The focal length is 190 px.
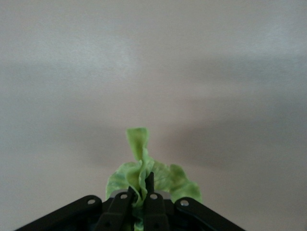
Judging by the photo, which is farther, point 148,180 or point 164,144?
point 164,144

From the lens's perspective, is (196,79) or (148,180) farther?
(196,79)

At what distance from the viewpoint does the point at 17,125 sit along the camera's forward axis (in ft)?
1.03

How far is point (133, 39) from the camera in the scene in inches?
10.40

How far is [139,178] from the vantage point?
0.462 ft

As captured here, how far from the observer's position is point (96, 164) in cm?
32.2

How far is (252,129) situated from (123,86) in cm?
21.0

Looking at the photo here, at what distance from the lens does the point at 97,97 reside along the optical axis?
0.951ft

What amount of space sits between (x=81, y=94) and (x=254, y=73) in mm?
261

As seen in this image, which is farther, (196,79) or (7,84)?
(7,84)

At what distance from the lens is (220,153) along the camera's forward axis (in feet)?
0.98

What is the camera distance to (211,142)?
0.30 meters

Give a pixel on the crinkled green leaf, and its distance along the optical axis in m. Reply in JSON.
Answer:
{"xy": [143, 178], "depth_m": 0.140}

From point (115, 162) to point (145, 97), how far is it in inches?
4.92

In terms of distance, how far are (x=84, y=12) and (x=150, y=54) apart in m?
0.11

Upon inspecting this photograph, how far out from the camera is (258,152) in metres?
0.29

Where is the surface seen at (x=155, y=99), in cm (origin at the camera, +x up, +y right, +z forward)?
(2.7, 0.1, 28.4)

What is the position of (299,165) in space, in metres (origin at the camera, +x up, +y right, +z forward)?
(-0.077, 0.232, 0.297)
